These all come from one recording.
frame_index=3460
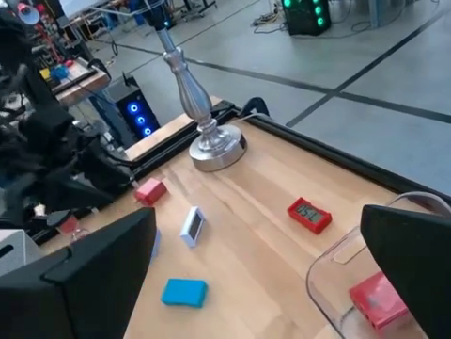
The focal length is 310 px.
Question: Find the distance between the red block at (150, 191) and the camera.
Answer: Approximately 64.7 cm.

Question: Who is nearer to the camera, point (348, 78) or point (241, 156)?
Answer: Looks like point (241, 156).

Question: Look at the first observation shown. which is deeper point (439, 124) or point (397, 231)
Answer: The farther one is point (439, 124).

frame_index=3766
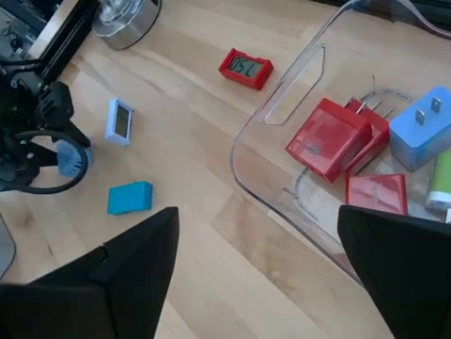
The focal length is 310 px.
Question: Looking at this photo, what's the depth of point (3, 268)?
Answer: Close to 47.8 cm.

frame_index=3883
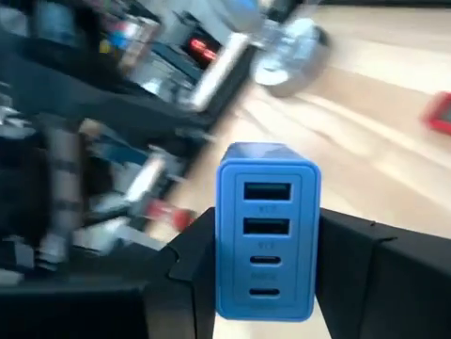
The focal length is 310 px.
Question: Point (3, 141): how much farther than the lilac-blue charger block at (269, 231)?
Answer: Approximately 6.4 cm.

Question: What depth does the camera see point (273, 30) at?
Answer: Depth: 45.3 cm.

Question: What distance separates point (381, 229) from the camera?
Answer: It's roughly 7.2 cm from the lens.

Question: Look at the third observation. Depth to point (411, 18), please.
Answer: Somewhere near 36.4 cm.

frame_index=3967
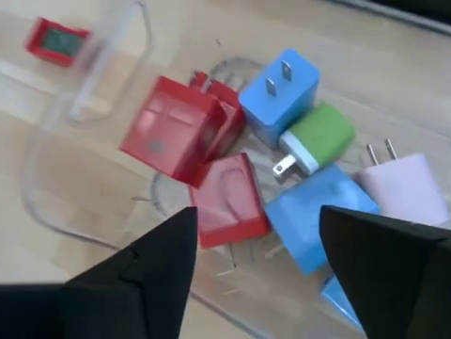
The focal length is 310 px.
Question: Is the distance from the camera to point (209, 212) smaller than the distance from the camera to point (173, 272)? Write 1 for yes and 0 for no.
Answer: 0

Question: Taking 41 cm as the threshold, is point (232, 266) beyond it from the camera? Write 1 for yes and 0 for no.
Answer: 0

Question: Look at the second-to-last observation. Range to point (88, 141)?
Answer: Roughly 17.3 cm from the viewpoint.

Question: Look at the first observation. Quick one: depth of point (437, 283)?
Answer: Depth: 7.3 cm.

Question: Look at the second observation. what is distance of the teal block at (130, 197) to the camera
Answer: The teal block at (130, 197) sits about 38.7 cm away.

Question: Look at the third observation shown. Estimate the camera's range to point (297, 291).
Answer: Depth: 8.3 cm.

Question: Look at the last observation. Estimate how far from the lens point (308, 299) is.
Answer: Approximately 20.7 cm.

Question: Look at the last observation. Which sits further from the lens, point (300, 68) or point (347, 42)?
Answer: point (347, 42)

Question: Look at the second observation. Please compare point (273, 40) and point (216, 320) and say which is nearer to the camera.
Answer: Point (216, 320) is closest.

